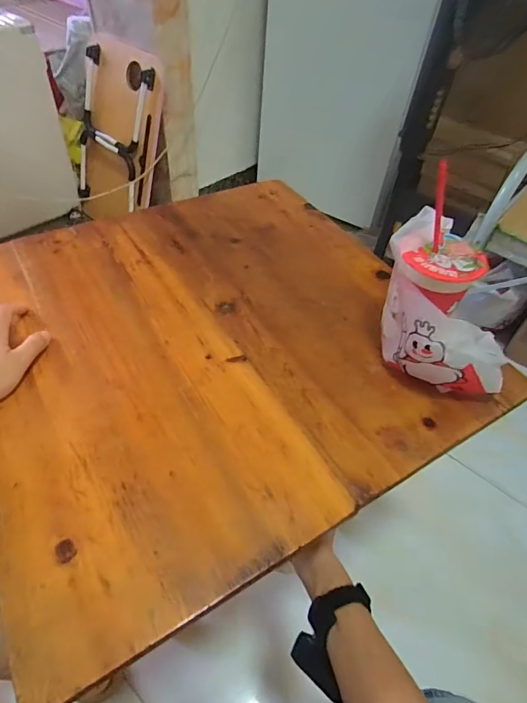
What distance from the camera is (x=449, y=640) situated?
0.94m

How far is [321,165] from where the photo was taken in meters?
1.83

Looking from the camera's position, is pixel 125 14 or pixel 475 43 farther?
pixel 125 14

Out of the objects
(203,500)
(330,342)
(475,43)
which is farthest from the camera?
(475,43)

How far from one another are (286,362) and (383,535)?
81.5 centimetres

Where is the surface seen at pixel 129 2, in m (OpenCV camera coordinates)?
(-0.394, -1.028, 1.245)

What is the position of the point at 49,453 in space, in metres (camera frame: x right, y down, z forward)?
(-0.207, 0.098, 0.407)

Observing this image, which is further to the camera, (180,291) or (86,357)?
(180,291)

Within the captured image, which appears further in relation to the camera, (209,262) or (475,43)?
(475,43)

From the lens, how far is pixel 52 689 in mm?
289

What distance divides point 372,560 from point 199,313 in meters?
0.90

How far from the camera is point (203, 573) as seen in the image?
13.52 inches

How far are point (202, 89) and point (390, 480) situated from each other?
1.45 meters

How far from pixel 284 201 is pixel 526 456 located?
110.4 centimetres

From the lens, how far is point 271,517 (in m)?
0.38

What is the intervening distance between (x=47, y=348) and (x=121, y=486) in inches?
8.13

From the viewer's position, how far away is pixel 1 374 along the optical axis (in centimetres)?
43.9

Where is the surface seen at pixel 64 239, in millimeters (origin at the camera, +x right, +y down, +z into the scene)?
(-304, -171, 643)

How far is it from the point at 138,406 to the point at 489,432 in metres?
1.36

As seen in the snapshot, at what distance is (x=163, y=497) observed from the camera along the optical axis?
38.7cm

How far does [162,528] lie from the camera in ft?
1.20

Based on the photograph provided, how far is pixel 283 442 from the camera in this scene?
0.43 meters

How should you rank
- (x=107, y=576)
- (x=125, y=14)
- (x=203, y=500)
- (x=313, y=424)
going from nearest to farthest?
(x=107, y=576), (x=203, y=500), (x=313, y=424), (x=125, y=14)
